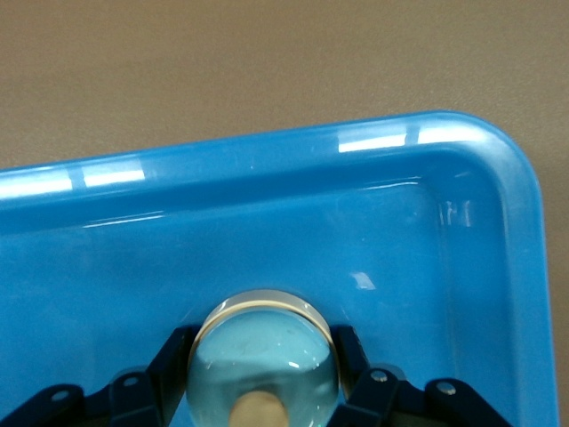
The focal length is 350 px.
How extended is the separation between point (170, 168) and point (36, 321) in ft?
0.34

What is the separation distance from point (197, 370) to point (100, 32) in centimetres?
14.5

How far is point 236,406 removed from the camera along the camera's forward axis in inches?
4.51

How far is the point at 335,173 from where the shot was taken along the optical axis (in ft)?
0.42

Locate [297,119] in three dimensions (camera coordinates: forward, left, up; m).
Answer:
(0.148, -0.005, 0.041)

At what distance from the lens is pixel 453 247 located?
14.4cm

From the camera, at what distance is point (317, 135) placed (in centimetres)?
11.5

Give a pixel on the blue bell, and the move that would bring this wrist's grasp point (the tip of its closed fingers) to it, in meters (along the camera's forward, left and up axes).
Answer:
(263, 357), offset (-0.043, -0.003, 0.010)

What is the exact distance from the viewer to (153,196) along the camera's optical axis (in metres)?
0.12

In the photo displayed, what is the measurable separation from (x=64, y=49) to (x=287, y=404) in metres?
0.17

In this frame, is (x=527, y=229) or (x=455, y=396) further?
(x=527, y=229)

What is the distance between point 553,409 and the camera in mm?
126

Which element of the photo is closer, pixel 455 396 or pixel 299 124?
pixel 455 396

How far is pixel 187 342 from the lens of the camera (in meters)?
0.15

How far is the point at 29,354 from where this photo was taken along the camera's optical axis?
0.15 meters

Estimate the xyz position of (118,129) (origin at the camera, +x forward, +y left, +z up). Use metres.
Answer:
(0.149, 0.073, 0.037)

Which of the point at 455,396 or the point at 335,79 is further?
the point at 335,79

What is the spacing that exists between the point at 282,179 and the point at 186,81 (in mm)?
65
